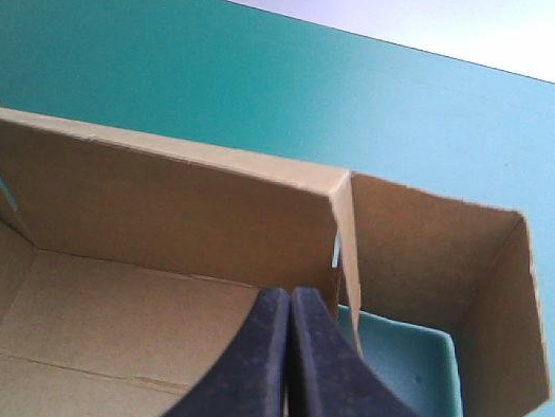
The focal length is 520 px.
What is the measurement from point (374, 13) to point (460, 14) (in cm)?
11.2

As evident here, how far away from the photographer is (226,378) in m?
0.082

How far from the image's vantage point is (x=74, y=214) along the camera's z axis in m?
0.383

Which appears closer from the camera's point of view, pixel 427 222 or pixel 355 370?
pixel 355 370

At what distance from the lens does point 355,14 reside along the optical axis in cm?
67.8

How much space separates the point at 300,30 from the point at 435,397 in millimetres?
449

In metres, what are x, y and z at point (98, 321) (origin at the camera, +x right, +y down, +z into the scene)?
(-0.145, 0.091, 0.432)

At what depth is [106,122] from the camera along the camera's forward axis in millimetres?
572

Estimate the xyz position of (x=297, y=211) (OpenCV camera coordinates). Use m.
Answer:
(0.012, 0.002, 0.319)

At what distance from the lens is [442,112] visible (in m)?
0.581

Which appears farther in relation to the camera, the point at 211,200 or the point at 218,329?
the point at 218,329

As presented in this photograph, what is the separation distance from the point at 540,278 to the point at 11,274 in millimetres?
456

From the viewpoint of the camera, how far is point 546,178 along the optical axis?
21.07 inches

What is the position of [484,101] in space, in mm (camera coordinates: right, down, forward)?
(236, -122, 591)

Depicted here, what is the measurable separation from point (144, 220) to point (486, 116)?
0.402 meters

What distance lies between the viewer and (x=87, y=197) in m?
0.356

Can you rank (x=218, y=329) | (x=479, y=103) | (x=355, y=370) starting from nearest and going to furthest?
(x=355, y=370)
(x=218, y=329)
(x=479, y=103)

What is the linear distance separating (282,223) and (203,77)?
33.0 centimetres

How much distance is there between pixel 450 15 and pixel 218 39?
0.306m

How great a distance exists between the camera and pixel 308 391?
80 millimetres

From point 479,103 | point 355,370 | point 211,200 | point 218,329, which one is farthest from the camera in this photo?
point 479,103

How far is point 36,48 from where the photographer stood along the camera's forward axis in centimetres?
63.3

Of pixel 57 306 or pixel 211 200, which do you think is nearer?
pixel 211 200
